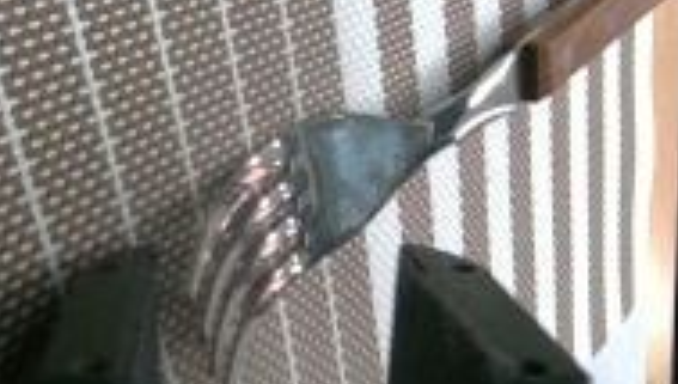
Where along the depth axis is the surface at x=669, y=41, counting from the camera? Around 10.4 inches
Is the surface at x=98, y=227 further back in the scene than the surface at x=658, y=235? No
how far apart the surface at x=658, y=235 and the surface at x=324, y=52 Around 7.7 inches
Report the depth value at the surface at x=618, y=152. Around 9.5 inches
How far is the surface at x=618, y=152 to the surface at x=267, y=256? Around 5.9 inches
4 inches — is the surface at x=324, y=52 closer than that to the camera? No
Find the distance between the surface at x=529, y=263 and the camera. Around 8.0 inches
